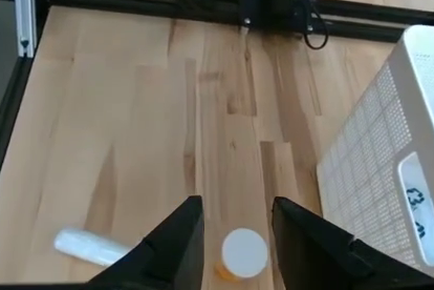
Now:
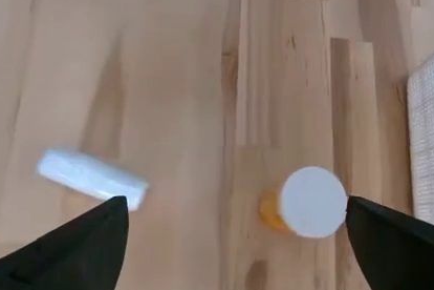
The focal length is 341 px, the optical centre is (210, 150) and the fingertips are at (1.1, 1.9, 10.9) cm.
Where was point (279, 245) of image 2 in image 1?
out of view
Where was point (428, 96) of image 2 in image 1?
[328, 174]
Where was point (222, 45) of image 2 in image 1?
[184, 150]
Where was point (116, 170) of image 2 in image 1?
[110, 242]
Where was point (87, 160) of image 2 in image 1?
[89, 236]
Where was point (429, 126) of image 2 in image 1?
[330, 196]
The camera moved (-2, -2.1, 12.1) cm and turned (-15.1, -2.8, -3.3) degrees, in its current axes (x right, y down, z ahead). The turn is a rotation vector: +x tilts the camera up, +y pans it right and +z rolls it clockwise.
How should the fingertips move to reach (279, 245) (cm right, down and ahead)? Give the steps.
Match in image 1: out of view, so can't triangulate
Depth ≈ 27.3 cm
Right of the camera = (x − centre x) × depth / focal length = (279 − 210) × 27.3 / 341 = 5.5 cm
Down from the camera = (y − centre y) × depth / focal length = (245 − 150) × 27.3 / 341 = 7.6 cm
From the fingertips = (right, down, depth) − fingertips = (5.5, 7.6, 27.3) − (1.1, 1.9, 10.9) = (4.4, 5.7, 16.4) cm
If I closed now, would that point be between the fingertips? no
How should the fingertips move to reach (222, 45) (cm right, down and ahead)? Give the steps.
Match in image 1: (184, 150)
Lens distortion: small
Corrected for the turn = (184, 150) rotated by (15.1, 2.8, 3.3) degrees = (203, 57)
Parallax in x = 203 − 222 = -19 px
Pixels from centre = 203 − 210 = -7 px
Depth = (focal length × move right − pixels from centre × move ahead) / parallax = (341 × (-2) − (-7) × 12.1) / (-19) = (-682 − (-84.7)) / (-19) = -597.3 / (-19) = 31.4 cm
Right of the camera = (x − centre x) × depth / focal length = (222 − 210) × 31.4 / 341 = 1.1 cm
Down from the camera = (y − centre y) × depth / focal length = (45 − 150) × 31.4 / 341 = -9.7 cm
From the fingertips = (right, down, depth) − fingertips = (1.1, -9.7, 31.4) − (1.1, 1.9, 10.9) = (0.0, -11.6, 20.5) cm
If I closed now, would that point be between the fingertips? no
